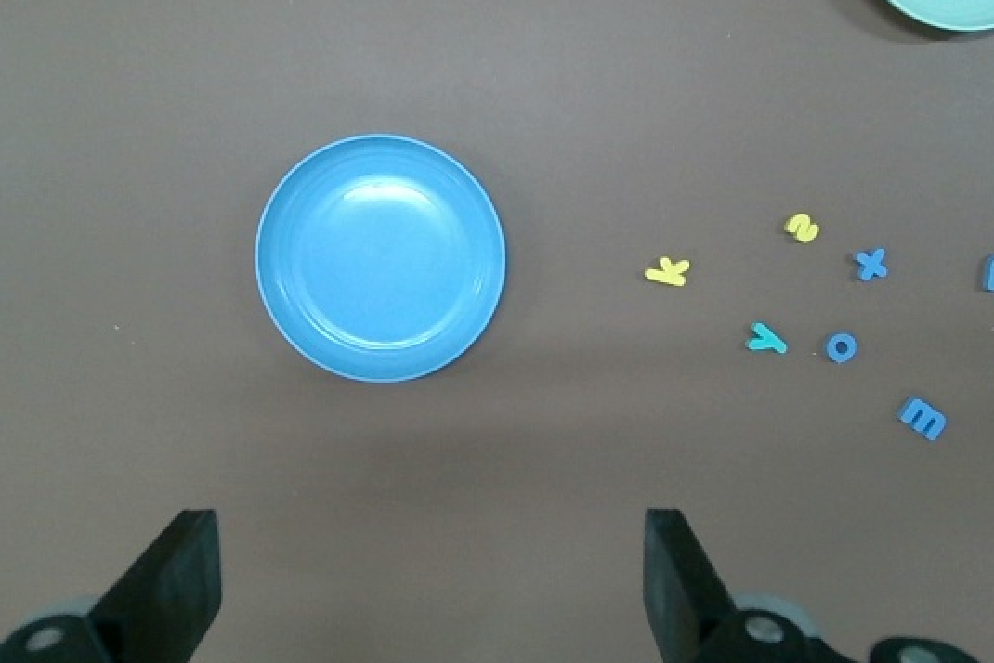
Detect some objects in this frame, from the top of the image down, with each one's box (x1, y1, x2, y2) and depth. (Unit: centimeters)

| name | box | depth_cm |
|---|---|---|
| blue plate | [256, 136, 505, 383] | 58.6 |
| blue letter | [855, 247, 888, 282] | 59.8 |
| blue letter | [825, 332, 858, 364] | 60.7 |
| blue letter | [897, 397, 946, 440] | 61.1 |

